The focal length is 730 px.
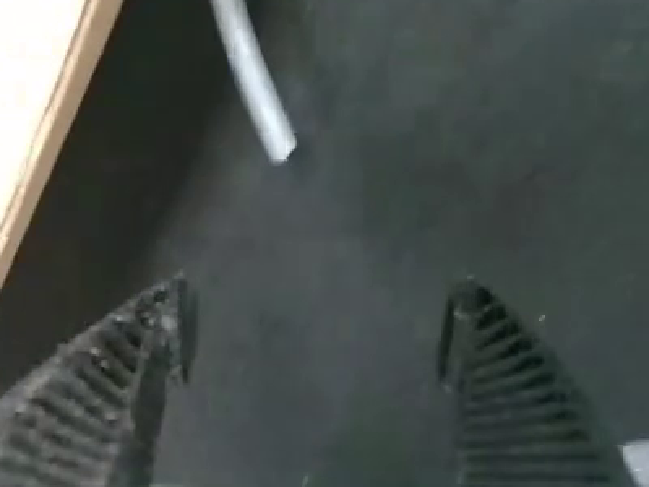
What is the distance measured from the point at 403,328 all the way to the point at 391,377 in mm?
14

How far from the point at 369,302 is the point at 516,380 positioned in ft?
0.264

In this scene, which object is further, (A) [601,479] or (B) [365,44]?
(B) [365,44]

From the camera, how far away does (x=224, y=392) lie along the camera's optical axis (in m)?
0.190

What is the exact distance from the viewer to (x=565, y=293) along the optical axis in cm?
19.1

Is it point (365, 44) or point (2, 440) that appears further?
point (365, 44)

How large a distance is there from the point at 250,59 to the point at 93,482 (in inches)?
3.82

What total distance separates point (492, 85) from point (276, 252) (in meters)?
0.064

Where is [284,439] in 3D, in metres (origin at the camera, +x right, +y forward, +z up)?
(-0.011, 0.197, -0.052)

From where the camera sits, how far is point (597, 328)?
19.4cm

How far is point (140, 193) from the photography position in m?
0.171

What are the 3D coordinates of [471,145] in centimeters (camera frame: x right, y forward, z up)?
(3.4, 17.4, 2.3)

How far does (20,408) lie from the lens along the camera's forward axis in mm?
94

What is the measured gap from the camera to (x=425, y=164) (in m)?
0.174

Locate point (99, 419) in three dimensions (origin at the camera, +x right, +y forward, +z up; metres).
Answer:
(-0.029, 0.095, -0.023)

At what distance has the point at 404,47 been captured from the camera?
0.165 meters

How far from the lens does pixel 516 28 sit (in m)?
0.166

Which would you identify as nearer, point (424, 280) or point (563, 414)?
point (563, 414)

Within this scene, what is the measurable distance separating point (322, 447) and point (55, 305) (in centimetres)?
7.9

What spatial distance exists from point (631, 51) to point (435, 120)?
0.046 metres

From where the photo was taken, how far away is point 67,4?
0.153 m
